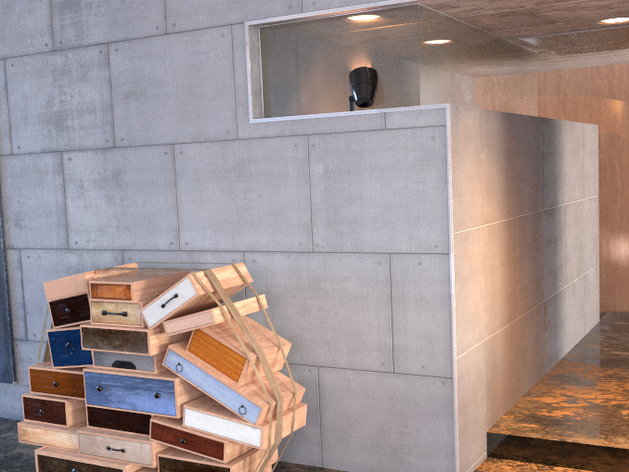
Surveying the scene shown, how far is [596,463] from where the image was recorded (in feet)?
15.6

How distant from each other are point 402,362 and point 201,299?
120 cm

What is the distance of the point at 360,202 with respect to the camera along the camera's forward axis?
4723 millimetres

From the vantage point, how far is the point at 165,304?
448 centimetres

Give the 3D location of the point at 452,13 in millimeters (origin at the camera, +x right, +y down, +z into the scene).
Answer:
(821, -1328, 4931)

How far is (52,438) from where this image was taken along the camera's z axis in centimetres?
510

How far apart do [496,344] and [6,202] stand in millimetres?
3715

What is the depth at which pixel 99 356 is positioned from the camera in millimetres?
4887

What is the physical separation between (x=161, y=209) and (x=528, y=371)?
2.84m

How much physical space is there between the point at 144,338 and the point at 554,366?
139 inches

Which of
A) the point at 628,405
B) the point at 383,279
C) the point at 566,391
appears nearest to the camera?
the point at 383,279

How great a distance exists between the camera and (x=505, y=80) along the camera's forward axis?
19.8 ft

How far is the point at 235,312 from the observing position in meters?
4.47

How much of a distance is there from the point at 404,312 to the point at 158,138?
6.61 ft

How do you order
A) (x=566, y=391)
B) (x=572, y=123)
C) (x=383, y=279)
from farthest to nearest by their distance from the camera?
(x=572, y=123)
(x=566, y=391)
(x=383, y=279)

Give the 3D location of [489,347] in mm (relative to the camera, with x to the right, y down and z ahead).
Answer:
(1090, 694, 5093)

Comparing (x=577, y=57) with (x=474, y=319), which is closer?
(x=474, y=319)

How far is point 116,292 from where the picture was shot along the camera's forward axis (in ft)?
15.3

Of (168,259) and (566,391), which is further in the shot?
(566,391)

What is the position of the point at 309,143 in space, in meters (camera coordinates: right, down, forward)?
(-0.03, -0.55, 4.85)

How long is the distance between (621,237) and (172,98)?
5.47m

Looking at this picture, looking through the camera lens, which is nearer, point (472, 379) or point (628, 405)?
point (472, 379)

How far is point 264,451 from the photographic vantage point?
4698mm
